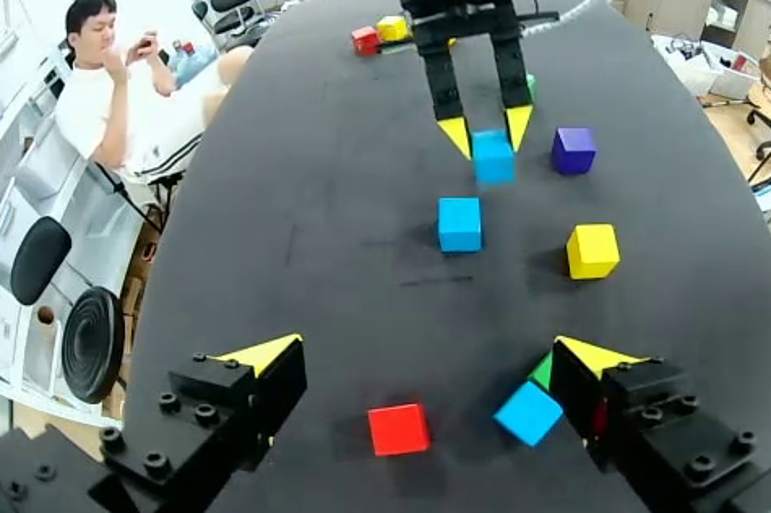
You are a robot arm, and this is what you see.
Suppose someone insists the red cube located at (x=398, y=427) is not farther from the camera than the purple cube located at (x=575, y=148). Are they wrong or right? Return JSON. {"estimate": "right"}
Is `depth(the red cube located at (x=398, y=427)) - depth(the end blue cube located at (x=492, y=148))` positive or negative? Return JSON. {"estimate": "negative"}
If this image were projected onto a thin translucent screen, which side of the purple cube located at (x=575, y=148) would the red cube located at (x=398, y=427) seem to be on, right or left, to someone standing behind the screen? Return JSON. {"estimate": "right"}
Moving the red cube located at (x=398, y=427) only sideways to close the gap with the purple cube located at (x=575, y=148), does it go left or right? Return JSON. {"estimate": "right"}
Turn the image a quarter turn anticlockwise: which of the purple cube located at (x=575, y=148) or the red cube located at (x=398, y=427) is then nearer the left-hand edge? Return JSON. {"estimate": "the purple cube"}
